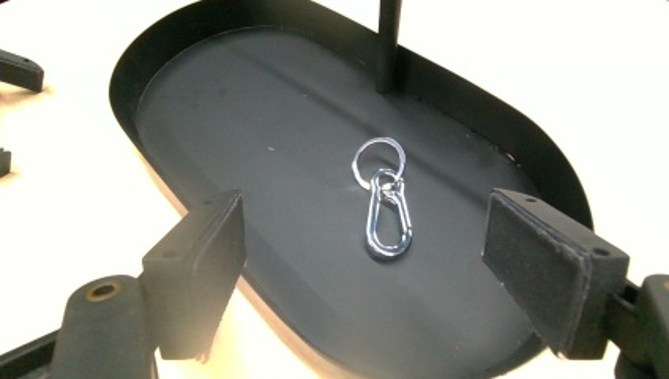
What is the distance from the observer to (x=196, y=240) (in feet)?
0.232

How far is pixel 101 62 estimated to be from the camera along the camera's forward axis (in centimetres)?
27.4

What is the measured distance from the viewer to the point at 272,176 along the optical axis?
20.0 cm

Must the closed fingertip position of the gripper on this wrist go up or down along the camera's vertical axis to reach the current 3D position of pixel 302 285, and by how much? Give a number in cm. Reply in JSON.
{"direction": "down", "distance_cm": 4.0}

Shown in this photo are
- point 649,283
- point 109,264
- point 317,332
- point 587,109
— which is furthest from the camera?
point 587,109

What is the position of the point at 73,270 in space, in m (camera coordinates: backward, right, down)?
(-0.179, -0.137, 0.043)

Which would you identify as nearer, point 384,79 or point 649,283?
point 649,283

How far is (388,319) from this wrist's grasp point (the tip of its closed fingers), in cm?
6.9

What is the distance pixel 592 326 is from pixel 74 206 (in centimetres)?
24.5

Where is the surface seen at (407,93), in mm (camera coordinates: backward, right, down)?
(-226, 49, -63)

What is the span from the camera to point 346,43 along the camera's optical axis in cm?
24.3

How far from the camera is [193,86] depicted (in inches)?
9.74

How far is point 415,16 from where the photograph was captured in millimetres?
279

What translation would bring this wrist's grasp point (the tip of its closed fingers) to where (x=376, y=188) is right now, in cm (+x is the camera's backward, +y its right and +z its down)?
(-7.6, 1.4, -0.7)

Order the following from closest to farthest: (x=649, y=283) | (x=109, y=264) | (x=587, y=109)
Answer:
(x=649, y=283), (x=109, y=264), (x=587, y=109)

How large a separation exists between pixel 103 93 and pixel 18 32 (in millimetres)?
140

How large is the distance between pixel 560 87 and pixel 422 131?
0.105m

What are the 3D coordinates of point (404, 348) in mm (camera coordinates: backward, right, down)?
(-148, 31, 69)

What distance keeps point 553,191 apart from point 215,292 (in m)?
0.166

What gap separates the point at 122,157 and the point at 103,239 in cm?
5.8

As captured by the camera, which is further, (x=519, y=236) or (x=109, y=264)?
(x=109, y=264)

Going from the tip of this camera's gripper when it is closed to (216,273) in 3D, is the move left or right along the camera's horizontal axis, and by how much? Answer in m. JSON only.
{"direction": "left", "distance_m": 0.035}

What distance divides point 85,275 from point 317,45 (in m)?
0.212

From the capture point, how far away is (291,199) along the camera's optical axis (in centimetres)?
19.1

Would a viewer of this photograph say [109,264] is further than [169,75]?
No

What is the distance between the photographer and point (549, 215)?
8.0 cm

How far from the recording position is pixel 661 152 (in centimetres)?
19.5
